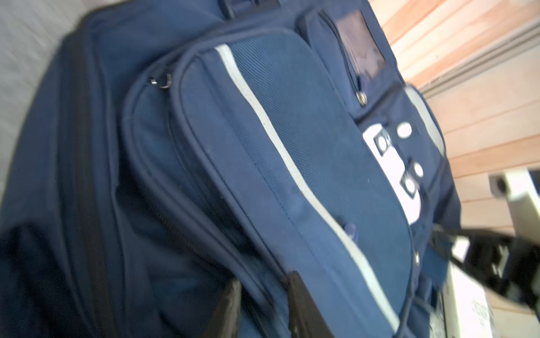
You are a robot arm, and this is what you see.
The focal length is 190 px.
Q1. Give the along-axis distance from the fingertip plane to the bag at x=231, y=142. Round it. Reply in plain English.
A1. 4 cm ahead.

Q2. how far should the hand go to the side and up or down to be in front of the bag
Round it. Reply in plain English.
A2. It needs 2 cm to the left and 6 cm up.

